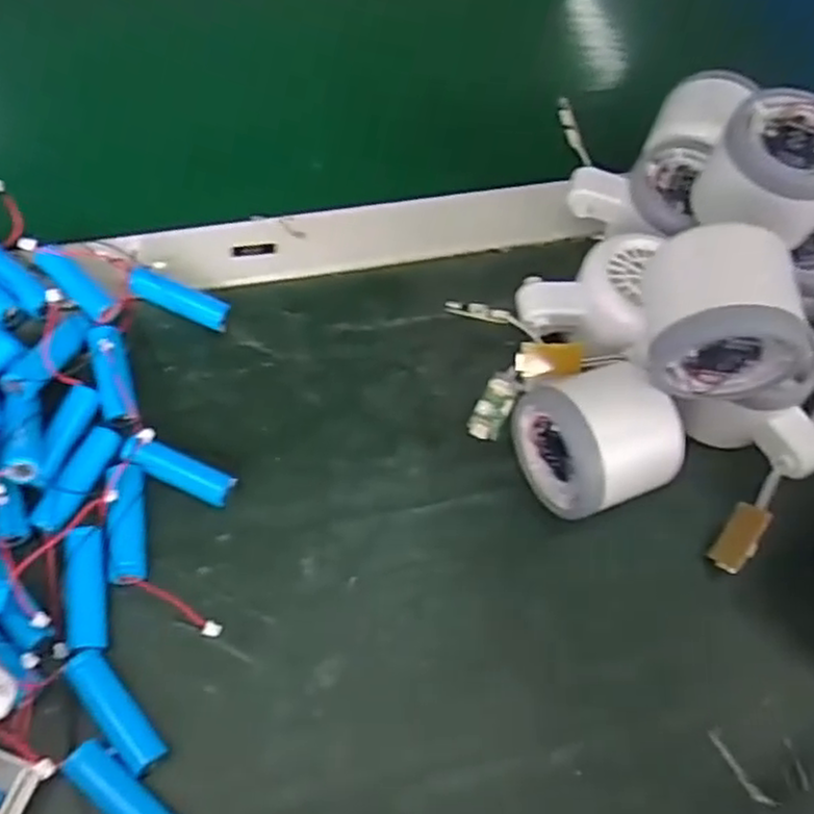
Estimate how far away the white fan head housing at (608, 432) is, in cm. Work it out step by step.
Edges: (520, 469), (675, 405)
Real span: about 7.5 cm
Apparent span = sqrt((675 - 520)^2 + (469 - 405)^2) = 168 px
Focal length: about 770 px
Depth = focal length * real span / apparent span = 770 * 7.5 / 168 = 34.4 cm
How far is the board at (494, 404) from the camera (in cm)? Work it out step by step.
Edges: (513, 367), (476, 439)
Real span: about 3.9 cm
Apparent span = sqrt((513 - 476)^2 + (439 - 367)^2) = 81 px
Depth = focal length * real span / apparent span = 770 * 3.9 / 81 = 37.1 cm
